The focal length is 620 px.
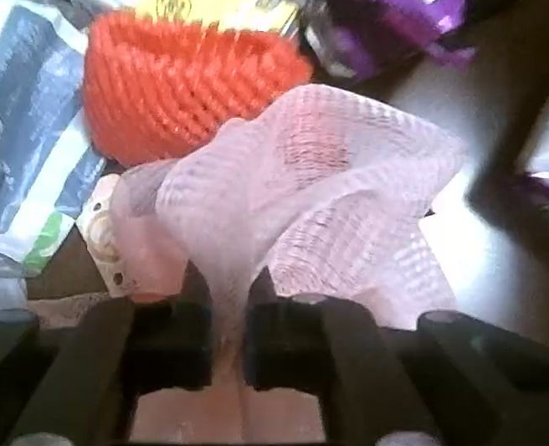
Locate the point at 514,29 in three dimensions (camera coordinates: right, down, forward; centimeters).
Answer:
(12.7, -9.7, 29.8)

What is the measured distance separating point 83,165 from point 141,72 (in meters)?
0.07

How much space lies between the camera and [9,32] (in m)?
0.26

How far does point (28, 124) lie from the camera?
0.884 ft

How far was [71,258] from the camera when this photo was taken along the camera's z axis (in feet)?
0.97

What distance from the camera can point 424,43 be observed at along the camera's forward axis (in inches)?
10.35

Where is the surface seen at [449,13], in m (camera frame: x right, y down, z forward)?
(0.078, -0.090, 0.255)

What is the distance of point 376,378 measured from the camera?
0.08m

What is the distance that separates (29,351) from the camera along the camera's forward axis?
0.274 feet

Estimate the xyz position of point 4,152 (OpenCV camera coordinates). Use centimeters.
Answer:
(-12.5, -3.0, 27.0)

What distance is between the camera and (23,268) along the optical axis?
28.5cm

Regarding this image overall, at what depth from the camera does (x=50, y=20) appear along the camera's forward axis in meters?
0.26

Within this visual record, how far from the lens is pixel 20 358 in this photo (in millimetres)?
80

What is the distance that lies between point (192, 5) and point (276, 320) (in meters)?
0.21
